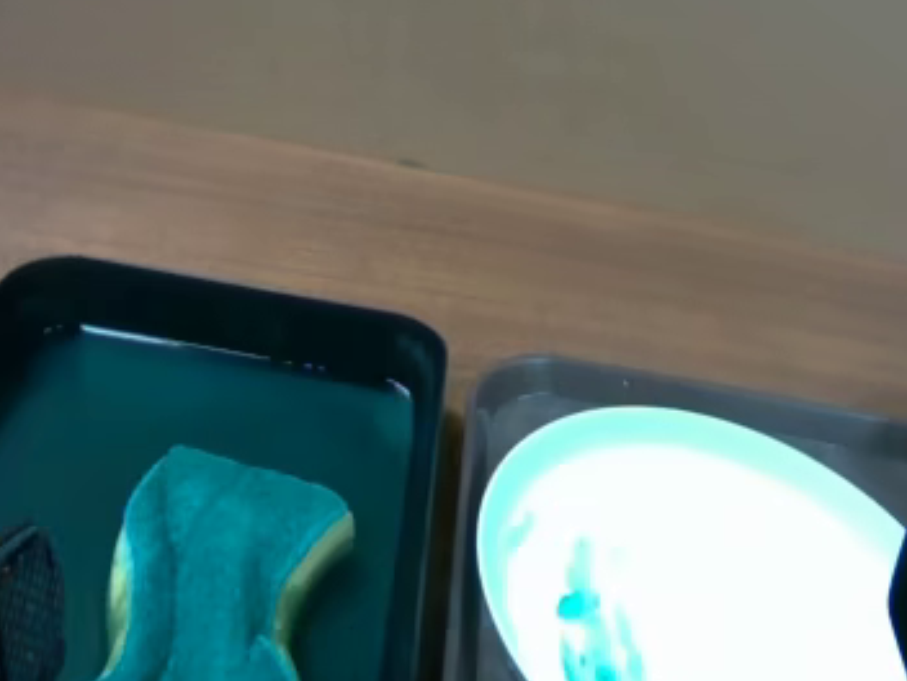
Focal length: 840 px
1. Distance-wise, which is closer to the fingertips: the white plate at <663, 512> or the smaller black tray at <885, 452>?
white plate
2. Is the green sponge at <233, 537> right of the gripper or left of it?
left
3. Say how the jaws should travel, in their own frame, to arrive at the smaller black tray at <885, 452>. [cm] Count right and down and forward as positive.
20.8, 19.9, 27.2
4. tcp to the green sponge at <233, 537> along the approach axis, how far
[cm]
13.1
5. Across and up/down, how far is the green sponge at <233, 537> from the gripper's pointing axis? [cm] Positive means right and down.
-7.8, 12.1
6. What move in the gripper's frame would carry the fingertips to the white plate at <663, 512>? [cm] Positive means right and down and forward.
7.9, 17.8, 20.6
